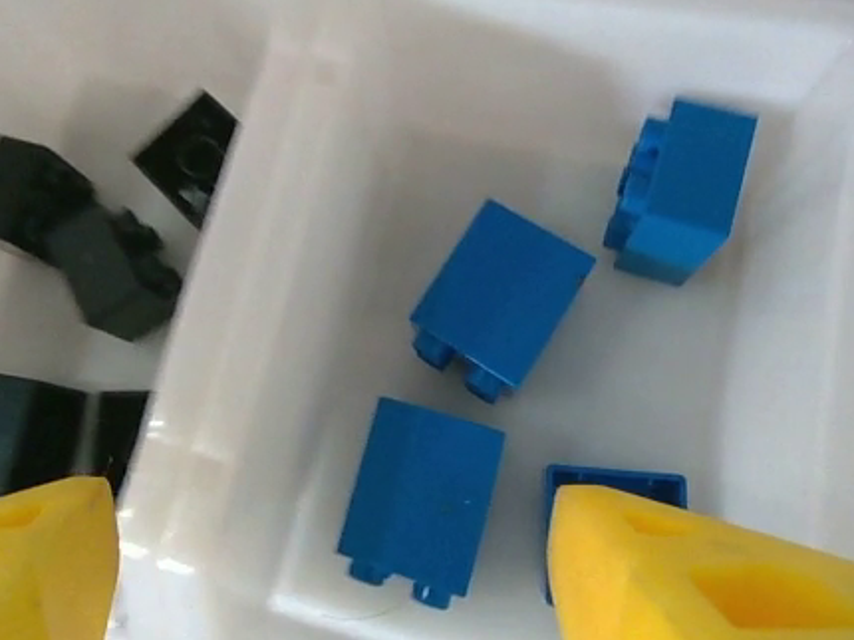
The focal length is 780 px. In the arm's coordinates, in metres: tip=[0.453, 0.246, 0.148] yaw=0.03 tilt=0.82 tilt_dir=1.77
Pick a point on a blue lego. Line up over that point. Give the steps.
Blue lego: pixel (429, 464)
Where the gripper would land: (413, 526)
Offset right in the picture ≈ 0.004 m
Offset up in the picture ≈ 0.014 m
Picture right, in the arm's axes = (cos(yaw), sin(yaw)) = (cos(0.03), sin(0.03)) = (1.000, 0.030)
Picture up, in the arm's axes = (-sin(yaw), cos(yaw)) = (-0.030, 1.000)
Move = offset right * picture right + offset up * picture up = 0.004 * (1.000, 0.030) + 0.014 * (-0.030, 1.000) = (0.004, 0.014) m
Goal = tip + move = (0.453, 0.246) + (0.004, 0.014) = (0.457, 0.260) m
Length of the move = sqrt(0.004^2 + 0.014^2) = 0.015 m
Lined up already (within 0.02 m)? 0.015 < 0.02, so yes
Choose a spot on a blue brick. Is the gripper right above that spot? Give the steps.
Blue brick: pixel (680, 185)
Where the gripper would land: (413, 526)
Offset right in the picture ≈ 0.066 m
Offset up in the picture ≈ 0.074 m
Picture right, in the arm's axes = (cos(yaw), sin(yaw)) = (cos(0.03), sin(0.03)) = (1.000, 0.030)
Picture up, in the arm's axes = (-sin(yaw), cos(yaw)) = (-0.030, 1.000)
Move = offset right * picture right + offset up * picture up = 0.066 * (1.000, 0.030) + 0.074 * (-0.030, 1.000) = (0.064, 0.076) m
Goal = tip + move = (0.453, 0.246) + (0.064, 0.076) = (0.517, 0.322) m
Length of the move = sqrt(0.064^2 + 0.076^2) = 0.099 m
Lined up (within 0.02 m)? 0.099 >= 0.02, so no
